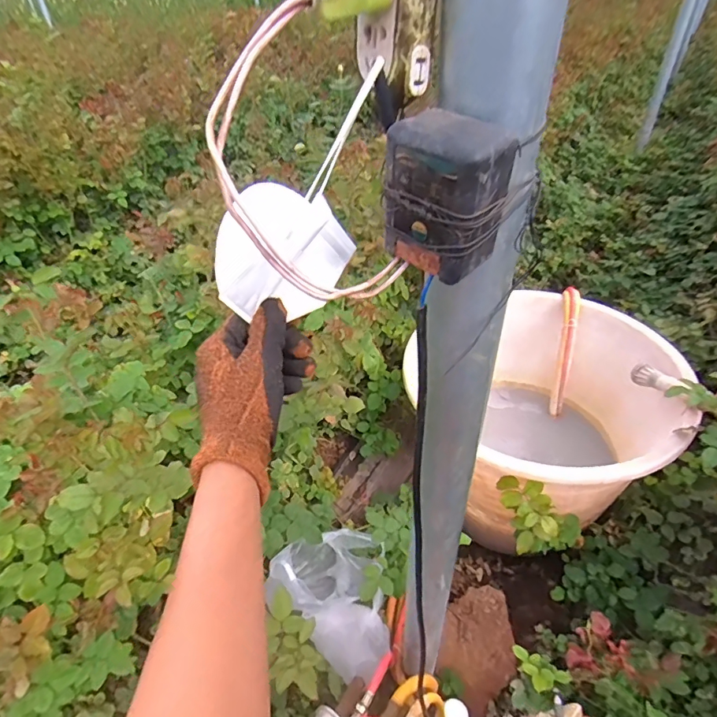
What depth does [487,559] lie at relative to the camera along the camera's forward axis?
1523mm

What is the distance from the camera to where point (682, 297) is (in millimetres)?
2103

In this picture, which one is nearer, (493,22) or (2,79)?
(493,22)

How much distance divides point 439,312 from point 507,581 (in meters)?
1.365

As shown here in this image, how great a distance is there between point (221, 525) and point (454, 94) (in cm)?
31.6

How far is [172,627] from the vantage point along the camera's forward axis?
0.827 ft

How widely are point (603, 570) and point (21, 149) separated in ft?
9.007

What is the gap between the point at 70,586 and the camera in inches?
32.22

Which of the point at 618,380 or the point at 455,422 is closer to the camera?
the point at 455,422

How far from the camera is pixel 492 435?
173.0 cm

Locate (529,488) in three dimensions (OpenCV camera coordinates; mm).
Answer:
(391, 296, 1052)

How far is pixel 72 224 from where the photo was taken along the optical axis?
2.402 m

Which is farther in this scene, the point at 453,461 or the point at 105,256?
the point at 105,256

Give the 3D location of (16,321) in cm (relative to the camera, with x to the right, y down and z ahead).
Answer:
(-157.6, -16.9, 212.7)

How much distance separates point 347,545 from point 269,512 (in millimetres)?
213

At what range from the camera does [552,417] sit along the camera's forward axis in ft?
5.442

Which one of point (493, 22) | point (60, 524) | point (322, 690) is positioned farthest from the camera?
point (322, 690)

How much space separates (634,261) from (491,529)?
1779 millimetres

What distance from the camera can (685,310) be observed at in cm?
198.5

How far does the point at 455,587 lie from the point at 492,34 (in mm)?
1506

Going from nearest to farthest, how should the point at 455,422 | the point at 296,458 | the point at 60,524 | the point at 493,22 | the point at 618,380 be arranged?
the point at 493,22
the point at 455,422
the point at 60,524
the point at 296,458
the point at 618,380

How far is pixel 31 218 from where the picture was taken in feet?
7.329

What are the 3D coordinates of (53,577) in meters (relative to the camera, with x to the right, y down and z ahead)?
(-0.536, 0.384, 0.809)
